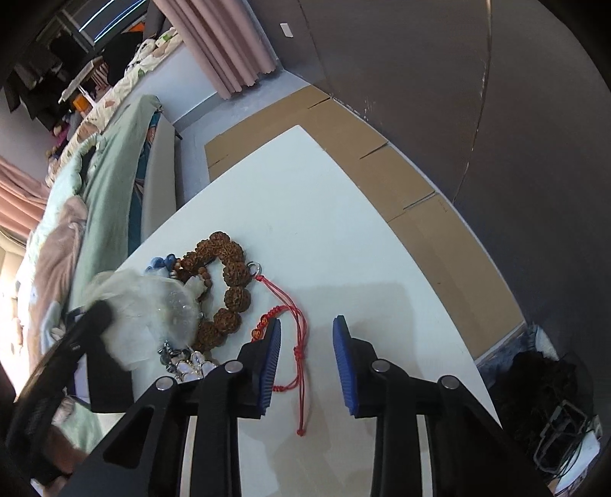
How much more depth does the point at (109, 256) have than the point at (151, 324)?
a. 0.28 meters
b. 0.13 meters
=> a
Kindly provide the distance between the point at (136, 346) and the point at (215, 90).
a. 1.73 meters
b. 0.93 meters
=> a
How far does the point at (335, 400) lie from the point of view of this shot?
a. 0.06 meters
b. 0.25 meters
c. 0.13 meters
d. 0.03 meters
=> c
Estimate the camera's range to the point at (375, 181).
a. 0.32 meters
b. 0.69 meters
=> b
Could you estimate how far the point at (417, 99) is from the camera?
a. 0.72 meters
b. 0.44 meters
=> b
